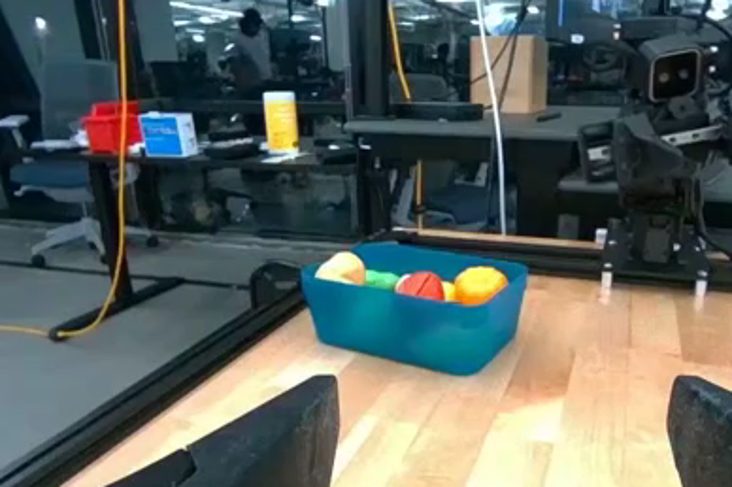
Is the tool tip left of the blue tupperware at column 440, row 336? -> No
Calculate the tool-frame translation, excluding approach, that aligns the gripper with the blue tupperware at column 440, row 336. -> 2.2 cm to the left, then 14.7 cm down
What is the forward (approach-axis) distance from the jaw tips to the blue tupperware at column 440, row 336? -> ~36.8 cm
